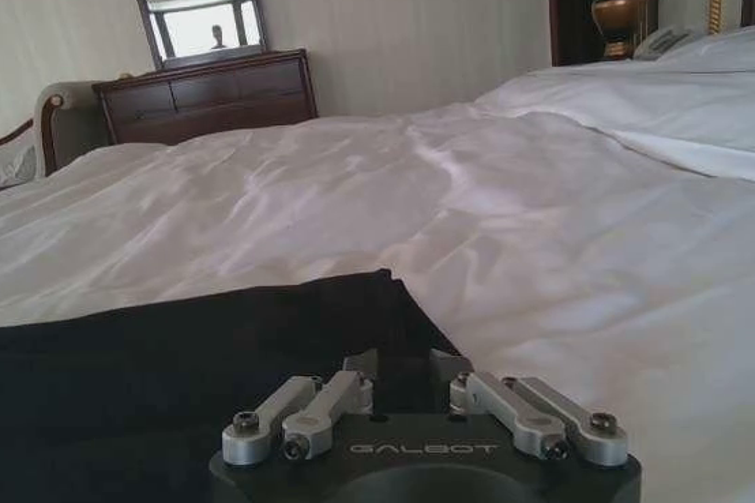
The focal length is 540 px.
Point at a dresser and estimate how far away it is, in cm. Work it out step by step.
Pixel: (172, 105)
Opposite edges: (105, 118), (309, 82)
Apparent span = √((309 − 105)² + (118 − 82)²) = 207 px
Physical span ≈ 112.8 cm
Depth = focal length × physical span ÷ apparent span = 540 × 112.8 ÷ 207 = 294.3 cm
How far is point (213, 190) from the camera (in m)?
0.799
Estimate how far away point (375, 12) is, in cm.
330.1
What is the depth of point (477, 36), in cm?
339.3
